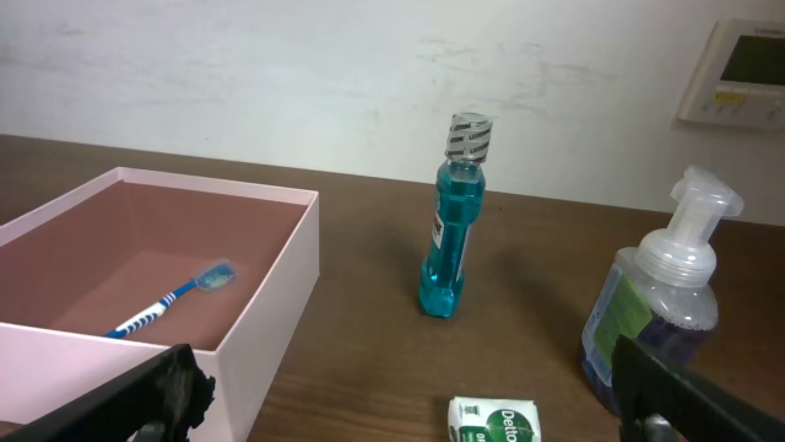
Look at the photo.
Query: If the image is covered over from the bottom upward, is the soap bar hidden before the blue bottle at (459, 177)?
Result: yes
Query: When the gripper slides sideways to push the soap bar, which side of the gripper leads, right or left, from the camera's view?
Result: right
Query: After a vertical cut through the gripper's center, which piece, right or left, should I keep to get rid of the soap bar?
Result: left
